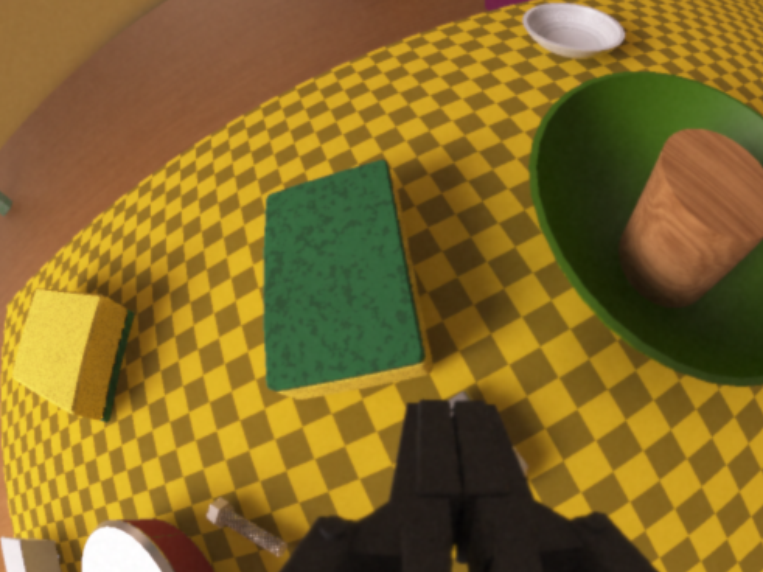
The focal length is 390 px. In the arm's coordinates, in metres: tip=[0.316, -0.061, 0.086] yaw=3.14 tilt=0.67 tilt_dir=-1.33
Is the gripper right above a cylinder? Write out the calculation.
Cylinder: pixel (695, 218)
Spot straight below the gripper: (459, 438)
Offset right in the picture ≈ 0.081 m
Offset up in the picture ≈ 0.060 m
Picture right, in the arm's axes = (cos(yaw), sin(yaw)) = (cos(3.14), sin(3.14)) = (-1.000, 0.002)
Picture up, in the arm's axes = (-sin(yaw), cos(yaw)) = (-0.002, -1.000)
Move = offset right × picture right + offset up × picture up = 0.081 × (-1.000, 0.002) + 0.060 × (-0.002, -1.000) = (-0.081, -0.060) m
New position = tip + move = (0.316, -0.061) + (-0.081, -0.060) = (0.235, -0.121) m
Length of the move = √((-0.081)² + (-0.060)²) = 0.101 m
Lined up (within 0.02 m)? 0.101 ≥ 0.02, so no
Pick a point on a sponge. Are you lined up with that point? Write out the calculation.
Sponge: pixel (341, 286)
Spot straight below the gripper: (459, 438)
Offset right in the picture ≈ -0.047 m
Offset up in the picture ≈ 0.058 m
Picture right, in the arm's axes = (cos(yaw), sin(yaw)) = (cos(3.14), sin(3.14)) = (-1.000, 0.002)
Picture up, in the arm's axes = (-sin(yaw), cos(yaw)) = (-0.002, -1.000)
Move = offset right × picture right + offset up × picture up = -0.047 × (-1.000, 0.002) + 0.058 × (-0.002, -1.000) = (0.047, -0.058) m
New position = tip + move = (0.316, -0.061) + (0.047, -0.058) = (0.363, -0.119) m
Length of the move = √(0.047² + (-0.058)²) = 0.075 m
Lined up (within 0.02 m)? 0.075 ≥ 0.02, so no
